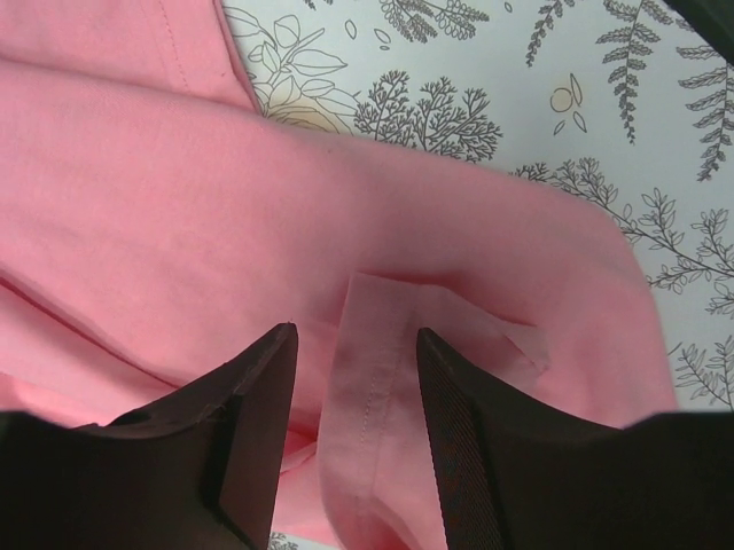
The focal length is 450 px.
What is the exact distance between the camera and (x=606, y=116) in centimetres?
14.6

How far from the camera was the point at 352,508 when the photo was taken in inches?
6.93

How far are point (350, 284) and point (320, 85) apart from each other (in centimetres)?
6.7

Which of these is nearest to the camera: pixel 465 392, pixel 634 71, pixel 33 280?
pixel 465 392

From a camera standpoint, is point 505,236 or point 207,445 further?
point 505,236

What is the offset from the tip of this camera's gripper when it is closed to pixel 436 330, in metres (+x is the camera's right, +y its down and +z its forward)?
(0.028, -0.001, 0.002)

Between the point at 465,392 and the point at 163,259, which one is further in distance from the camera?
the point at 163,259

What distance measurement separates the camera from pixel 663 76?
14.1 cm

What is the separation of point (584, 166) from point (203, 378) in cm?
13.7

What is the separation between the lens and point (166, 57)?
0.148 meters

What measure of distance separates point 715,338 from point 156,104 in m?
0.217

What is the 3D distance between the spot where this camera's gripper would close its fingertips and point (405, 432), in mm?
45

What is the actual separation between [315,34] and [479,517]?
14.1 centimetres

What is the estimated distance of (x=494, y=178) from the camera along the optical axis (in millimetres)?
142

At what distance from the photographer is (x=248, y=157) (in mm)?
144

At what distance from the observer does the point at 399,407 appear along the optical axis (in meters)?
0.161

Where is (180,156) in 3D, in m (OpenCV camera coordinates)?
(-0.058, -0.040, 0.146)

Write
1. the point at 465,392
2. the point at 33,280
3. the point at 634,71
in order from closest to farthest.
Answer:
1. the point at 465,392
2. the point at 634,71
3. the point at 33,280

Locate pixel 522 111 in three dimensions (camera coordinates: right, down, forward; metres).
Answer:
(0.054, -0.055, 0.147)

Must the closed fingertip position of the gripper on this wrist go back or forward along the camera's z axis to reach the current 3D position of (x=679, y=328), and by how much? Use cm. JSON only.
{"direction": "forward", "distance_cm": 1.9}

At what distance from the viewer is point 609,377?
0.516 ft

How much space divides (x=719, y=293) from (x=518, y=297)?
0.080 m

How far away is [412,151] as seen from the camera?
144 millimetres

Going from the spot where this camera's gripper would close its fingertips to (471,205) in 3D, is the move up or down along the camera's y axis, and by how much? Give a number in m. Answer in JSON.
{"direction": "up", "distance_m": 0.041}

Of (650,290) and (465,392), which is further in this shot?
(650,290)

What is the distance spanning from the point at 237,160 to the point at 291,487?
12.8cm

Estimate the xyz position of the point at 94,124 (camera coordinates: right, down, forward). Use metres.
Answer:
(-0.086, -0.051, 0.145)
